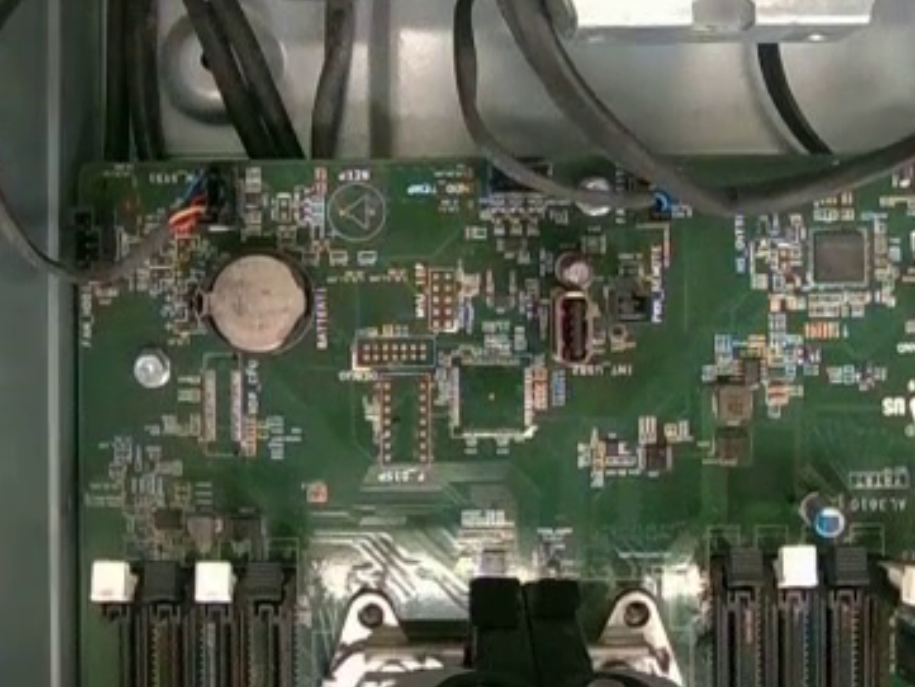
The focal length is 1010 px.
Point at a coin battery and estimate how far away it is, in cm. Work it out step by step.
Location: (264, 292)
Edges: (222, 264), (296, 338)
Span in the image = sqrt((296 - 222)^2 + (338 - 264)^2) = 105 px
Physical span: about 2.2 cm
Depth = focal length * physical span / span in the image = 1010 * 2.2 / 105 = 21.2 cm
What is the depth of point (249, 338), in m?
0.208
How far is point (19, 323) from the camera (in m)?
0.194
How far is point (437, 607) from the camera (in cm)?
21.1
